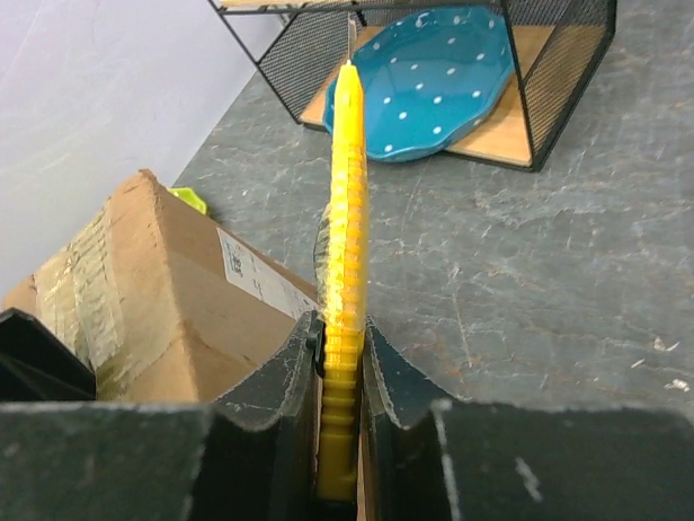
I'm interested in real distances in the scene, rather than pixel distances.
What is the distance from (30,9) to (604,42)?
0.613 metres

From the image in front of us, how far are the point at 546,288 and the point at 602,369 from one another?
0.066m

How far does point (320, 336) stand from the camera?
11.9cm

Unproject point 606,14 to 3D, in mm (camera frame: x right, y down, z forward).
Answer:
(215, -203, 361)

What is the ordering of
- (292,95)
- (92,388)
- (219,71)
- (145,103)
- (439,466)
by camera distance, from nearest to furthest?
1. (439,466)
2. (92,388)
3. (292,95)
4. (145,103)
5. (219,71)

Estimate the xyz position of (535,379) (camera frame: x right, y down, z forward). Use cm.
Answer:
(12.6, 8.0, 29.3)

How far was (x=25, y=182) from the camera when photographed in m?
0.551

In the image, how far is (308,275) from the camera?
42.8 cm

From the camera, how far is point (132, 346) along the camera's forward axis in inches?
6.60

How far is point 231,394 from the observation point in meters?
0.083

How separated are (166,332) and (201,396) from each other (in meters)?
0.031

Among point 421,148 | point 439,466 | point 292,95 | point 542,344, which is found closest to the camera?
point 439,466

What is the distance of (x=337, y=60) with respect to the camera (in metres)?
0.575

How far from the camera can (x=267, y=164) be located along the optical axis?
1.779ft

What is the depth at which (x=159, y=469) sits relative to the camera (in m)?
0.031

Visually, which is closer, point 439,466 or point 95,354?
point 439,466

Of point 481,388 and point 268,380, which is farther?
point 481,388

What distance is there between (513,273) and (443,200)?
97 mm

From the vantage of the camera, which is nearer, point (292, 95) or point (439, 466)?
point (439, 466)

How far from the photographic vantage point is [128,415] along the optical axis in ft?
0.112

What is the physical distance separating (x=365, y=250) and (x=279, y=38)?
17.76 inches

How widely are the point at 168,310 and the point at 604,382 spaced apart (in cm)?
26.0

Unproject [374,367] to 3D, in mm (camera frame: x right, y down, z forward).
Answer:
(6, 23, 96)
